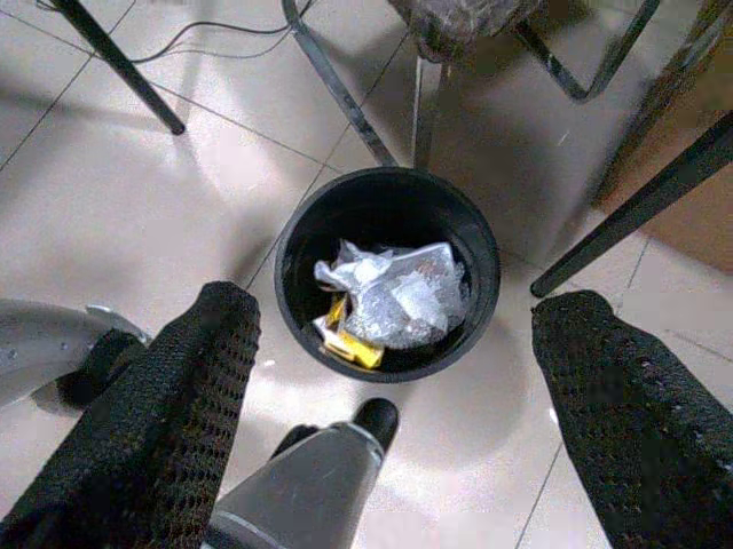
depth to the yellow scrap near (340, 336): 60 centimetres.
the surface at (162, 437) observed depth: 6 centimetres.
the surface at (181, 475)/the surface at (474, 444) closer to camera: The surface at (181, 475).
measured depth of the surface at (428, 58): 45 centimetres.
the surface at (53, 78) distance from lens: 89 centimetres.
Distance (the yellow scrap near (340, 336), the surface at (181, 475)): 54 centimetres.
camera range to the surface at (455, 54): 44 centimetres.
